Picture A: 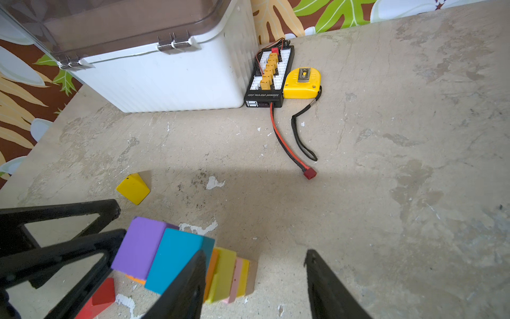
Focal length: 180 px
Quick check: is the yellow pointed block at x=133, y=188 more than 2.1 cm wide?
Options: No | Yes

Yes

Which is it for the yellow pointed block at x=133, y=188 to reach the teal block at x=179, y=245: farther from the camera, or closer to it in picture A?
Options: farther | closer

closer

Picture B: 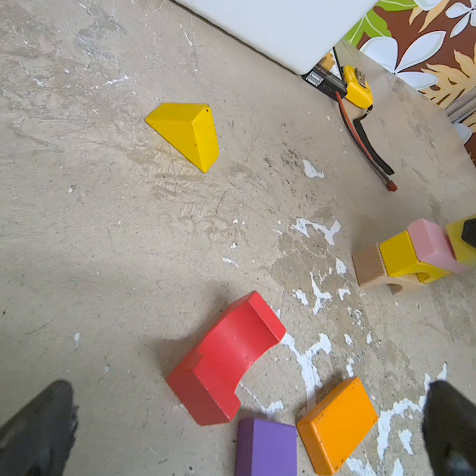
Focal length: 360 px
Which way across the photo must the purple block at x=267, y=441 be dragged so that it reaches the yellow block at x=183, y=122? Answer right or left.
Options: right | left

left

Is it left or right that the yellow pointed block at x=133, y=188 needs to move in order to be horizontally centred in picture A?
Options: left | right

right

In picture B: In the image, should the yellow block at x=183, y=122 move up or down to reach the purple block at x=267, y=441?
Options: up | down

down

